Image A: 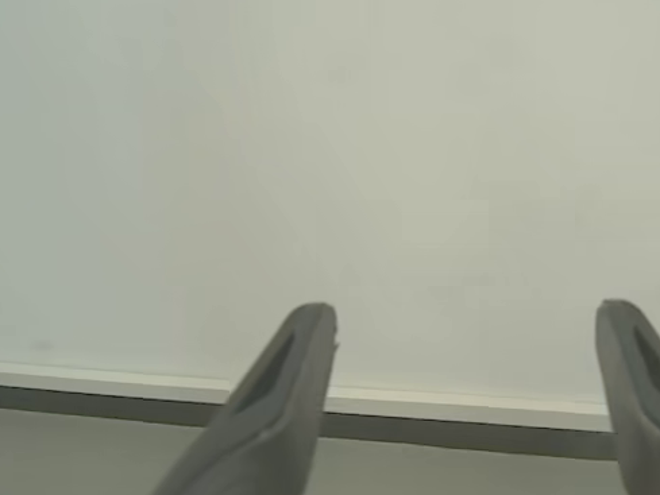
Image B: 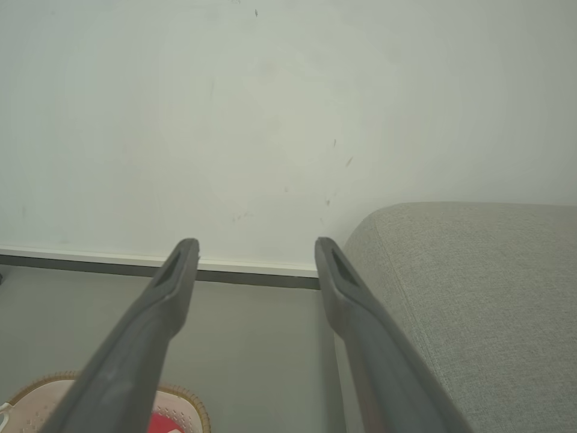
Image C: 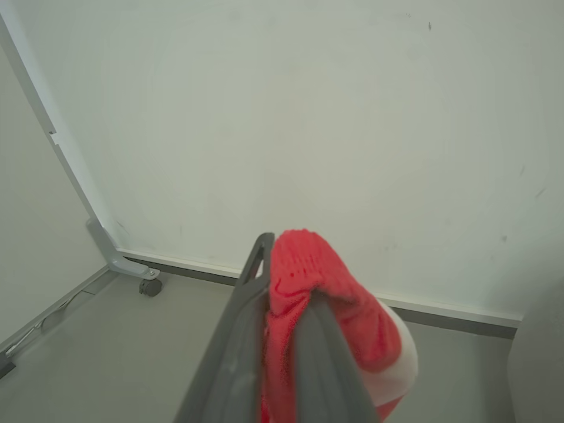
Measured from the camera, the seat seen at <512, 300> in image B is 27.9 cm away.
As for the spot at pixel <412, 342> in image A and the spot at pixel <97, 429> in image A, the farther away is the spot at pixel <97, 429> in image A.
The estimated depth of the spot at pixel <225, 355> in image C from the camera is 5.8 cm.
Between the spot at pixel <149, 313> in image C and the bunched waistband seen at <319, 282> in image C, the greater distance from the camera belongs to the spot at pixel <149, 313> in image C.
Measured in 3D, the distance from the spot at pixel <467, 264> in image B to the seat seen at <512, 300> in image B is 5.9 cm.
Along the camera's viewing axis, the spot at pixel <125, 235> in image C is 97.5 cm out.
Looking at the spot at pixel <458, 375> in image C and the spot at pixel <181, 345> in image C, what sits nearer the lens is the spot at pixel <458, 375> in image C.
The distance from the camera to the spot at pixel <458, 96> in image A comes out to 49.9 cm.
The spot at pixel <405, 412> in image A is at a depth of 65.1 cm.
